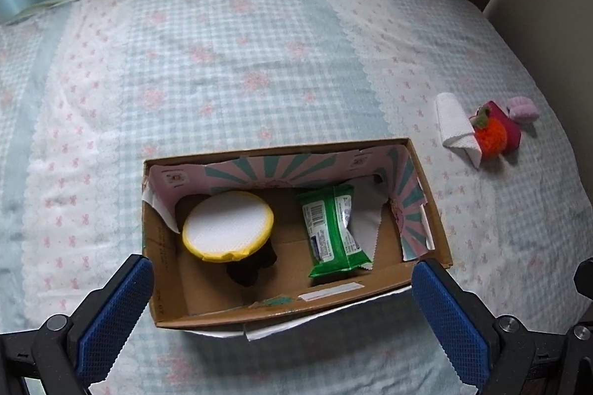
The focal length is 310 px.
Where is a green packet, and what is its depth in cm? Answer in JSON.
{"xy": [327, 209], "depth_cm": 37.1}
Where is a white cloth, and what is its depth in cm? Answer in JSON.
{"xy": [456, 132], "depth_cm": 48.3}
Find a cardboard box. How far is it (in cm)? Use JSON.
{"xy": [194, 292], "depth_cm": 33.5}
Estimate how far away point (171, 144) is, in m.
0.417
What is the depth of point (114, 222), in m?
0.365
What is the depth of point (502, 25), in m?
0.806
